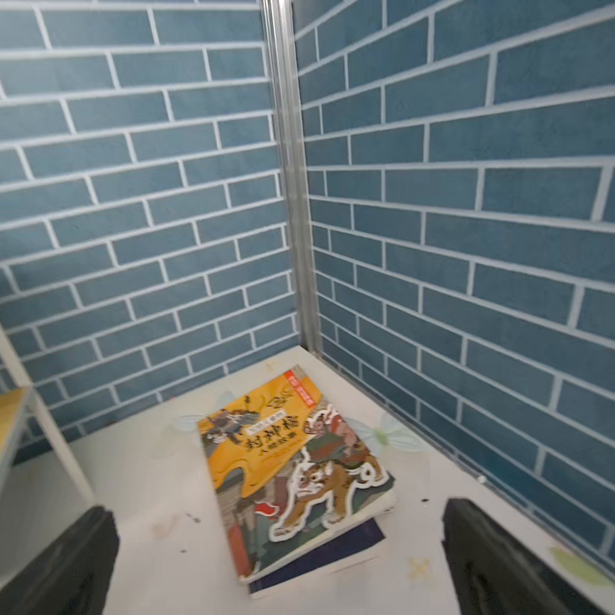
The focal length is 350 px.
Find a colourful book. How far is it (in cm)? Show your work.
Pixel: (301, 481)
Edge pixels: (219, 505), (353, 431)
Apparent size = √((353 - 219)² + (505 - 431)²) = 153 px
True size ≈ 18.4 cm
Depth = focal length · true size / apparent size = 350 · 18.4 / 153 = 42.1 cm
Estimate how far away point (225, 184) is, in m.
0.571
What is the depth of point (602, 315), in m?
0.277
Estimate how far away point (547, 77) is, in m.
0.266
